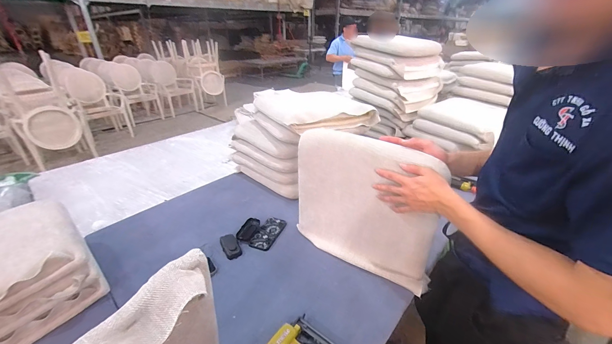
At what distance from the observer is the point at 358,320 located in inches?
27.04

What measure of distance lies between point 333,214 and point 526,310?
499mm

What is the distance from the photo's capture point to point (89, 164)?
1.910 meters

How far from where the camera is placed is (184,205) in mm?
1166

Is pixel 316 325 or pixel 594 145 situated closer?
pixel 594 145

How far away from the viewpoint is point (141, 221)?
1.042 m

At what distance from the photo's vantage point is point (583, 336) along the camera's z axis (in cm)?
145.8

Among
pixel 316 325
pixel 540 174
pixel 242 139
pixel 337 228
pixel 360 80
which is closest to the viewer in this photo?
pixel 540 174

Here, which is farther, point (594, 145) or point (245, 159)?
point (245, 159)

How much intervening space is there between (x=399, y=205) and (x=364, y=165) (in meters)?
0.140

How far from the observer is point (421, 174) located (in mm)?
610

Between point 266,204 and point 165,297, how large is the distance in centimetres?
87.1

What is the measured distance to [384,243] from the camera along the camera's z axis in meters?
0.788

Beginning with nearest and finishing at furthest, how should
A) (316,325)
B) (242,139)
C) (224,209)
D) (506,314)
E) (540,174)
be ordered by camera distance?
(540,174)
(506,314)
(316,325)
(224,209)
(242,139)

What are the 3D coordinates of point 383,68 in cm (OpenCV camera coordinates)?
(49.6, -66.4, 169.7)

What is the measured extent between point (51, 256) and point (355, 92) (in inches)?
70.01

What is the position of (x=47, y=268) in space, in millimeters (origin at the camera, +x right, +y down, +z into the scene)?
(-609, 227, 623)

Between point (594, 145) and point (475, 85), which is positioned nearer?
point (594, 145)

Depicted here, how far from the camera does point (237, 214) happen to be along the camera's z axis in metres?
1.106

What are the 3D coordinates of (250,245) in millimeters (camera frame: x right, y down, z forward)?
(-194, 257, 927)

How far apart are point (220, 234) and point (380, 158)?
2.113 feet

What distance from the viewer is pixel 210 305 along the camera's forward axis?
393mm

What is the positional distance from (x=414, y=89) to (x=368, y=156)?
4.103 ft
